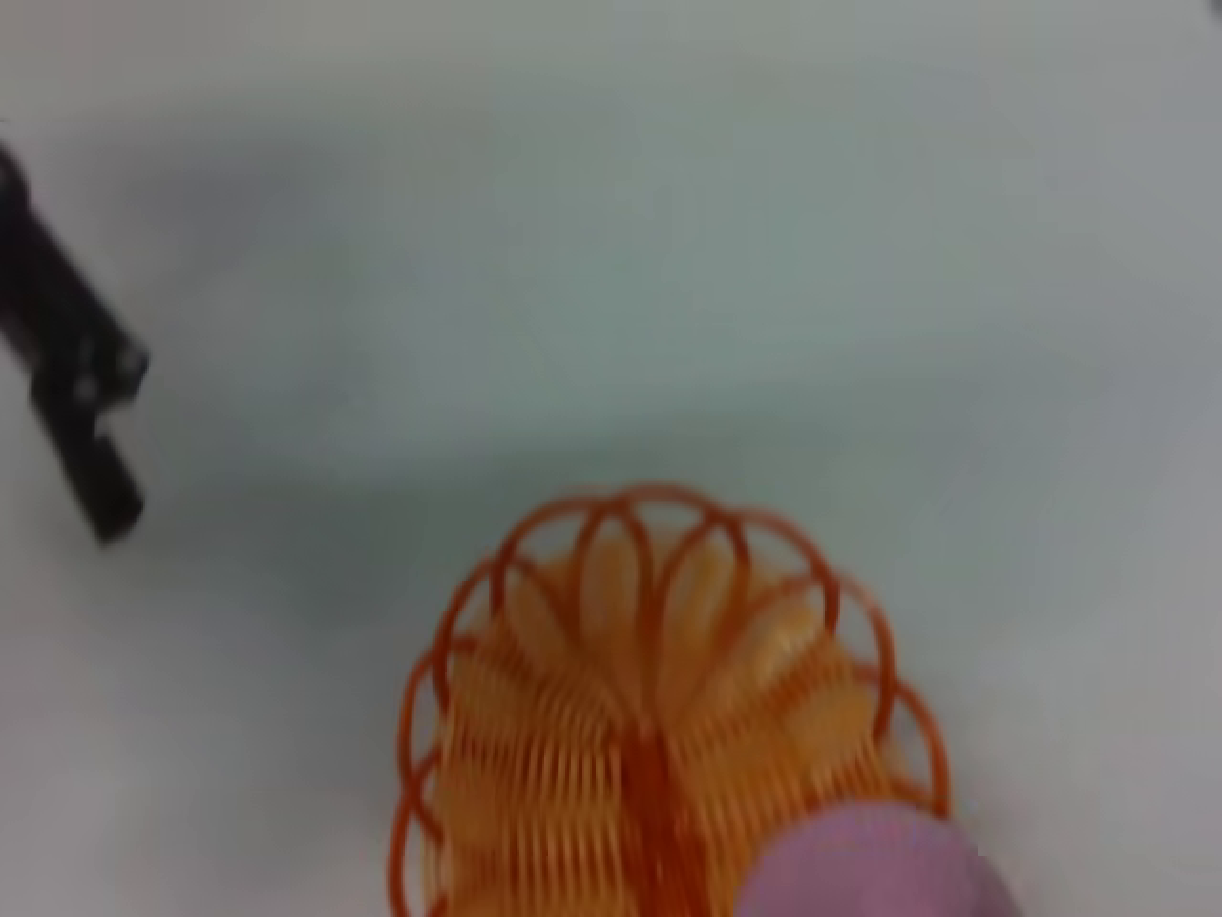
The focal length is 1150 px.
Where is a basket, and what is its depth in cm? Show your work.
Location: (655, 702)
Opposite edges: (403, 701), (919, 701)
Apparent span = 919 − 403 = 516 px
Physical span ≈ 13.7 cm
Depth = focal length × physical span ÷ apparent span = 1150 × 13.7 ÷ 516 = 30.5 cm
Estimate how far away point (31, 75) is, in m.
0.405
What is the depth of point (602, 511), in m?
0.300
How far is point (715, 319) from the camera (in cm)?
36.8
